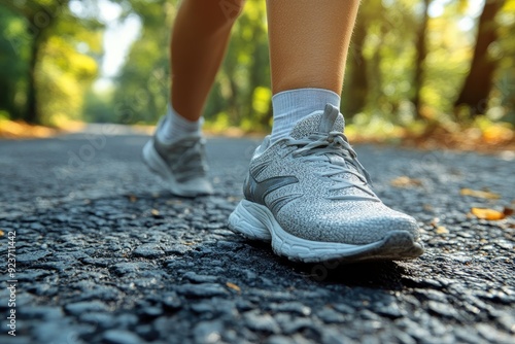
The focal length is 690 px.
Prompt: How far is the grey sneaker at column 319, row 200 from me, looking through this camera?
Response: I'd estimate 72.3 centimetres.

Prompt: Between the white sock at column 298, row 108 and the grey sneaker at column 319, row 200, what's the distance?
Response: 11.1 centimetres or so.

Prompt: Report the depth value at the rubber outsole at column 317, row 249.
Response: Its depth is about 68.2 centimetres.

